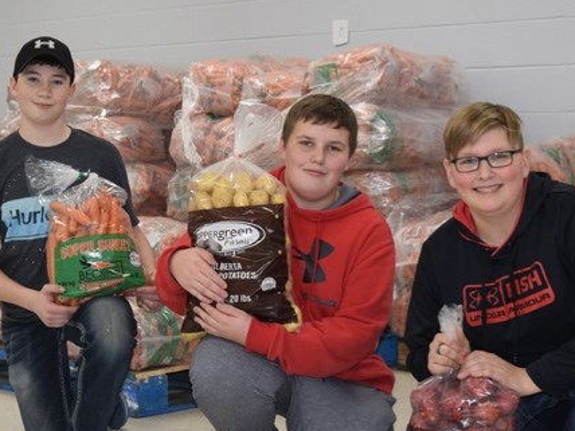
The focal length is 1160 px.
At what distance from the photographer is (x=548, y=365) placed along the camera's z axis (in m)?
2.51

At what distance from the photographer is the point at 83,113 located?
563cm

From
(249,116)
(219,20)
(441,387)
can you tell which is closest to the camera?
(441,387)

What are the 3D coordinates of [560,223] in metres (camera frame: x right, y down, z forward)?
(0.60, 0.02, 2.57)

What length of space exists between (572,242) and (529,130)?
2.96 meters

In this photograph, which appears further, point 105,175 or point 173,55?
point 173,55

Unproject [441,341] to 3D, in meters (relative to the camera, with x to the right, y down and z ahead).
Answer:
(0.34, 0.28, 2.54)

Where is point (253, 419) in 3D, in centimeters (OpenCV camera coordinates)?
(-8, 51, 288)

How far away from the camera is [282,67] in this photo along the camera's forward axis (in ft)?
17.1

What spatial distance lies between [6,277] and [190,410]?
114cm

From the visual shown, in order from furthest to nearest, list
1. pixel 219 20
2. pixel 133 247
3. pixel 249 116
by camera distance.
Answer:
pixel 219 20, pixel 249 116, pixel 133 247

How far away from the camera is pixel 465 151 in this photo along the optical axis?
255cm

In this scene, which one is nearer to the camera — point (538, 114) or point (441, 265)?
point (441, 265)

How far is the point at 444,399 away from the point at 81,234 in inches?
40.0

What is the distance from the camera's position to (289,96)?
16.3 ft

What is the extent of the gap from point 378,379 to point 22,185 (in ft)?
3.58

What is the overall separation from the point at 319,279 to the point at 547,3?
288cm

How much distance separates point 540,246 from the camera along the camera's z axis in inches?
101

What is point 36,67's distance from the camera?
313 cm

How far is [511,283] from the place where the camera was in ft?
8.54

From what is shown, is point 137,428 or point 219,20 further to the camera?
point 219,20

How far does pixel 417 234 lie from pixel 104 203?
1.85 metres

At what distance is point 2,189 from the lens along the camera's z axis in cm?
316
